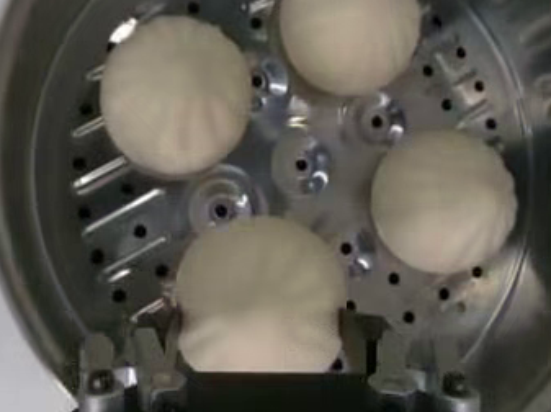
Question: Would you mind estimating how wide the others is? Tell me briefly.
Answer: It's about 77 millimeters across.

